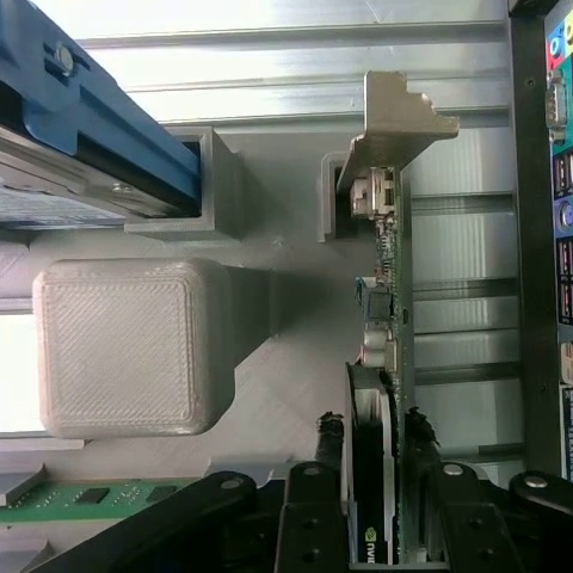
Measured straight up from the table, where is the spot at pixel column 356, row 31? Its height is 0 inches.
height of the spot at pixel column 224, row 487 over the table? Its height is 5 inches.
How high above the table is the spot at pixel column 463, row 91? Its height is 0 inches.
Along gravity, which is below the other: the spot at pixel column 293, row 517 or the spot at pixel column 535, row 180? It's the spot at pixel column 535, row 180.
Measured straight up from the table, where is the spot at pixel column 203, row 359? Its height is 6 inches.
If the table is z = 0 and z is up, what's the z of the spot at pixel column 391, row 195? It's 3 inches up.
